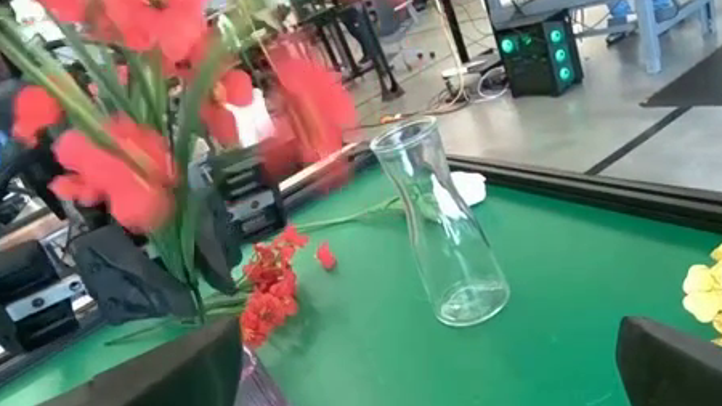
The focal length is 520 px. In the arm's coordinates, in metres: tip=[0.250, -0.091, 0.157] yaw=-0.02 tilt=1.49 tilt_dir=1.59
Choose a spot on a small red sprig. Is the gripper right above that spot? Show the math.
Small red sprig: at (273, 283)
Spot straight below the gripper: below the picture
Gap right in the picture: about -0.165 m
Gap up in the picture: about 0.333 m
Picture right, in the arm's axes = (cos(yaw), sin(yaw)) = (cos(-0.02), sin(-0.02)) = (1.000, -0.020)
Picture up, in the arm's axes = (-sin(yaw), cos(yaw)) = (0.020, 1.000)
Move = gap right * picture right + gap up * picture up = -0.165 * (1.000, -0.020) + 0.333 * (0.020, 1.000) = (-0.158, 0.336) m
Target = tip + move = (0.250, -0.091) + (-0.158, 0.336) = (0.092, 0.245) m
Distance to move = sqrt((-0.158)^2 + 0.336^2) = 0.371 m
Lined up (within 0.02 m)? 0.371 >= 0.02, so no
